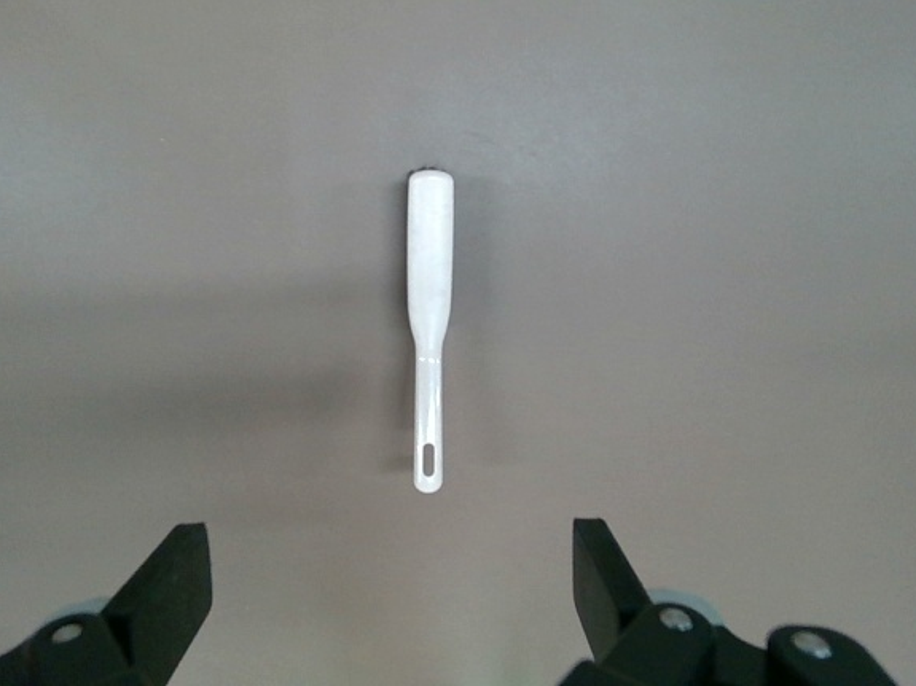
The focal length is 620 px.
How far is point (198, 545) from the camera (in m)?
0.141
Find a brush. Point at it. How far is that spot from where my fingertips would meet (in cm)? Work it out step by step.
Where the fingertips would meet: at (391, 530), depth ≈ 16.4 cm
Brush: at (429, 306), depth ≈ 53.6 cm
Forward = object depth - fingertip depth = 53.6 - 16.4 = 37.2 cm
Right of the fingertips ≈ 0.8 cm
Down from the fingertips ≈ -6.0 cm
Straight-line distance = sqrt(forward^2 + right^2 + down^2) = sqrt(37.2^2 + 0.8^2 + (-6.0)^2) = 37.7 cm
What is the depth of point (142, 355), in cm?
58.9
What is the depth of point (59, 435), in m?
0.599
